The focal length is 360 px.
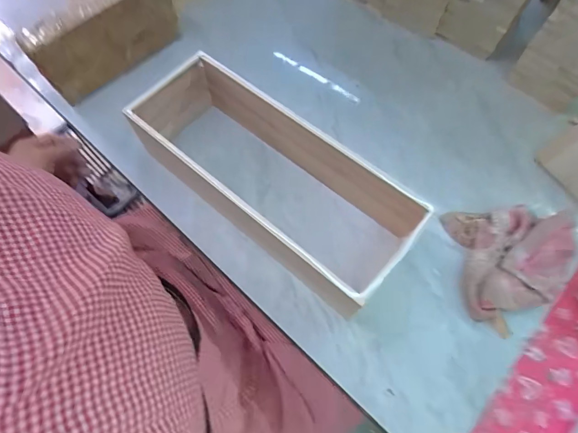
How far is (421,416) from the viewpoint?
14.34 inches

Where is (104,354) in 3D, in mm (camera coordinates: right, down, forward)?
(-132, 98, 253)

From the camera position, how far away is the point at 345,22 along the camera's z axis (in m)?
0.644

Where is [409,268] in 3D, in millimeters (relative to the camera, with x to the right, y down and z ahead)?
(136, 59, 414)

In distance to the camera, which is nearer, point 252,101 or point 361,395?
point 361,395

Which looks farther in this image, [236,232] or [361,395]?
[236,232]

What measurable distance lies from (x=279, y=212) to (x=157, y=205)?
159 mm

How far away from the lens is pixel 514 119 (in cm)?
49.2

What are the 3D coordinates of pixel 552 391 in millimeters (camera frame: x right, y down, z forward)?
(273, 182, 384)

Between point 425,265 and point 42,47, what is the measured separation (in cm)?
53.9

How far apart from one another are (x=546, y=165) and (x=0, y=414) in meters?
0.567

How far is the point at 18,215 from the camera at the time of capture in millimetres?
205

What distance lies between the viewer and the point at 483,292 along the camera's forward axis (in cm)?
40.1

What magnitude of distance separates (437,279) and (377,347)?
0.106m

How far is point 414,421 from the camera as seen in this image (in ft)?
1.188

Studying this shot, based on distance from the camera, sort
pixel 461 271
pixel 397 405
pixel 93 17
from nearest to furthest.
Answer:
pixel 397 405, pixel 461 271, pixel 93 17

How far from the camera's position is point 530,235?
420mm

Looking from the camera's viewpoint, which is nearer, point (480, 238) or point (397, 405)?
point (397, 405)

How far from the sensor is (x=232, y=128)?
503 millimetres

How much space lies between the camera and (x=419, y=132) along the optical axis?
505 mm

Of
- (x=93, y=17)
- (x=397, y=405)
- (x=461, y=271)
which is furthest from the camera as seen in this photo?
(x=93, y=17)

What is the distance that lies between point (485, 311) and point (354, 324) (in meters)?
0.138

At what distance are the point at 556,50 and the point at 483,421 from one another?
45.1 centimetres
